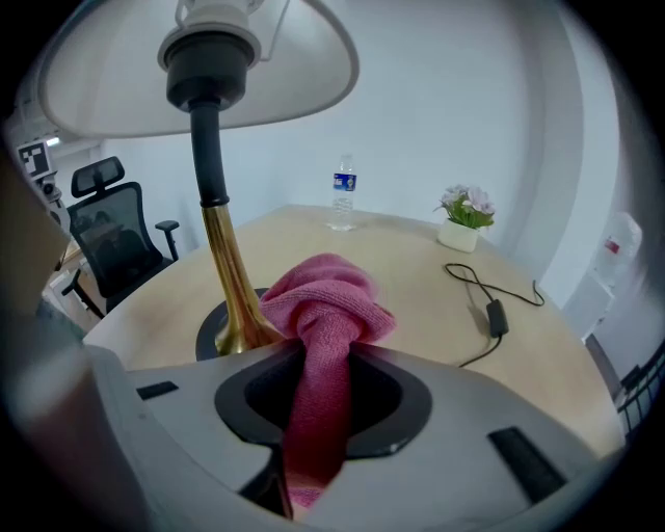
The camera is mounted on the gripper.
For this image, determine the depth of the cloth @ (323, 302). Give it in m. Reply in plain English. From the viewpoint of this photo, the cloth @ (323, 302) is 0.10 m away.
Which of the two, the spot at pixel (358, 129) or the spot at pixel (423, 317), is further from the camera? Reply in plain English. Between the spot at pixel (358, 129) and the spot at pixel (423, 317), the greater distance from the camera belongs to the spot at pixel (358, 129).
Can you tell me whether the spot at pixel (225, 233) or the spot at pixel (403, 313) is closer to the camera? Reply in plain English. Measured from the camera, the closer of the spot at pixel (225, 233) and the spot at pixel (403, 313) is the spot at pixel (225, 233).
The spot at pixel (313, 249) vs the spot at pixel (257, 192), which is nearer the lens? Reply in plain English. Looking at the spot at pixel (313, 249) and the spot at pixel (257, 192), the camera sits closer to the spot at pixel (313, 249).
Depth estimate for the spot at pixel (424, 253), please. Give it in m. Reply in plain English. From the lens, the spot at pixel (424, 253) is about 0.38 m away.
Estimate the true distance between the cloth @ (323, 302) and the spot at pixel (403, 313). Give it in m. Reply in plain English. The actual distance between the cloth @ (323, 302) and the spot at pixel (403, 313) is close to 0.16 m.
